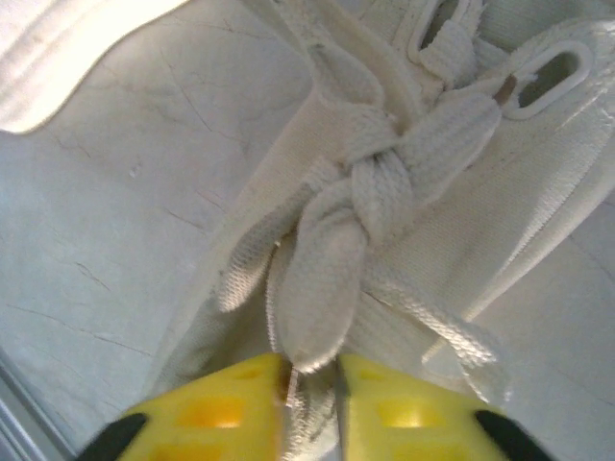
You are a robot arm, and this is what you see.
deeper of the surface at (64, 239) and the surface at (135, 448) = surface at (64, 239)
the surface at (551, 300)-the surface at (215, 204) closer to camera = surface at (551, 300)
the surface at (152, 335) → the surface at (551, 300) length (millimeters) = 192
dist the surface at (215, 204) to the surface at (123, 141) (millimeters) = 74
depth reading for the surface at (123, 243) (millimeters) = 217
